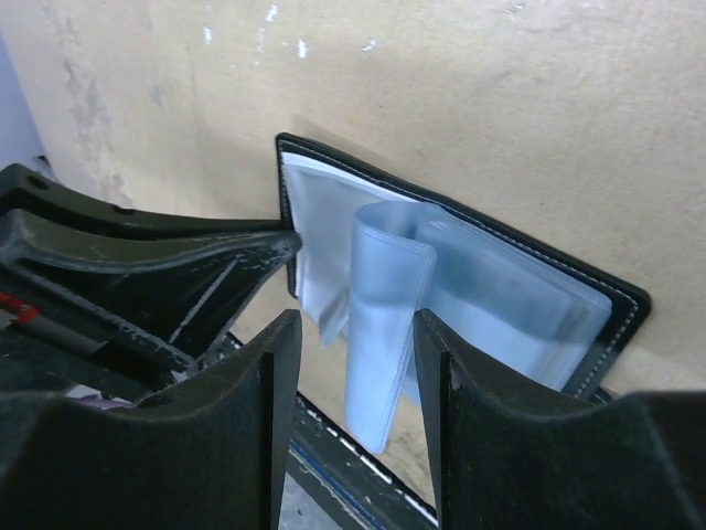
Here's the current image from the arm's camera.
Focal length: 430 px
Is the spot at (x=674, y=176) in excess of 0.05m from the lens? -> yes
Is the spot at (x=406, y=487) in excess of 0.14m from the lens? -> yes
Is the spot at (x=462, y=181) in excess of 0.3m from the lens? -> no
